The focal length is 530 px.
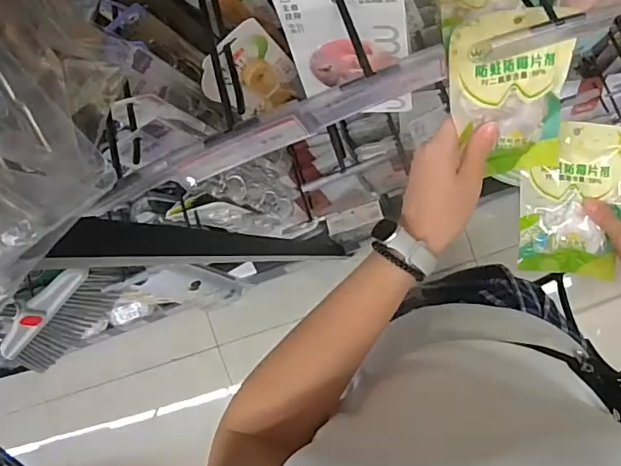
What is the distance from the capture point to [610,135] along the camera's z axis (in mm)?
445

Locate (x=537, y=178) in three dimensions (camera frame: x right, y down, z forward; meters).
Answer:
(0.226, -0.057, 0.492)

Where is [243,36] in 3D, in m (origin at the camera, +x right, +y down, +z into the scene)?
(-0.061, -0.163, 0.416)

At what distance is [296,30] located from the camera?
0.428 m

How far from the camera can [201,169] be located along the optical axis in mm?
375

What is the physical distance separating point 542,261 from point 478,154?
0.183 metres

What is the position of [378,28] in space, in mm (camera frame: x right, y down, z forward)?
(52, -173, 419)

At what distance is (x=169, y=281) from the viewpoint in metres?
0.926

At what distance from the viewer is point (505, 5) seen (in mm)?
428

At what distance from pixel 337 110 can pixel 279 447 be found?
246 mm

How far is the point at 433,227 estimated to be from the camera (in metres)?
0.408

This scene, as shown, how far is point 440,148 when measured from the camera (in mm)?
401

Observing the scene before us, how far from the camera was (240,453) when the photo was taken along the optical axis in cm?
35.8

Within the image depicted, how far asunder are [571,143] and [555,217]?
7.9 cm

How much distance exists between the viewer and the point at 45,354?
37.58 inches
